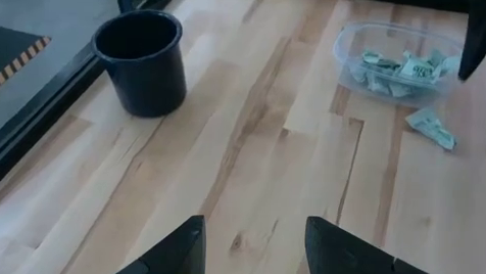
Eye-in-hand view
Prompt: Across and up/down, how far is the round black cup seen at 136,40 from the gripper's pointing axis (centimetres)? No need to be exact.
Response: left by 13; up by 7

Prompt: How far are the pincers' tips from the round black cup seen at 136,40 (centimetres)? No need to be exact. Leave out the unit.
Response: 38

